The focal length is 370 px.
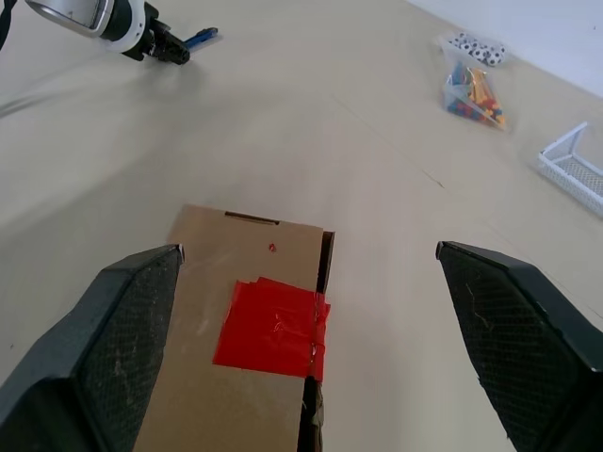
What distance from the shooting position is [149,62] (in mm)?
484

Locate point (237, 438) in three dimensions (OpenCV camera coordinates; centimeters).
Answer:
(-2.3, 8.6, 14.9)

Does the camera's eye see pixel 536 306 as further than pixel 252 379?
No

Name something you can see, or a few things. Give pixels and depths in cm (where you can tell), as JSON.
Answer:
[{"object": "red tape", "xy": [272, 328], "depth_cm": 18.4}, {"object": "wire tray", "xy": [577, 176]}]

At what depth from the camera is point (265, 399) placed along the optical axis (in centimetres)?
16.1

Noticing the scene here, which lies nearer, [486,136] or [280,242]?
[280,242]

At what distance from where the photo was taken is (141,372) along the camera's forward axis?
7.4 cm

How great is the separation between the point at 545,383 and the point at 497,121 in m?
0.48

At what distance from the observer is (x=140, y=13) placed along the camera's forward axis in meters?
0.37

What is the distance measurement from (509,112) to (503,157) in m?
0.11

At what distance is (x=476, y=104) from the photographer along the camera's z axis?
0.46 m

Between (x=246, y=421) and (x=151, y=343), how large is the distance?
93mm

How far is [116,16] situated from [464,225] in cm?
37.5

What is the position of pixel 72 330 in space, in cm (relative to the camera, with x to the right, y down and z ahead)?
(-3.7, 1.7, 6.1)

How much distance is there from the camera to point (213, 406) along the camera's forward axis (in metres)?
0.16

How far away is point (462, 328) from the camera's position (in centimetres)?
9.2

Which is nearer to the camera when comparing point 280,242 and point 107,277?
point 107,277

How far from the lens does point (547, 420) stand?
62 millimetres
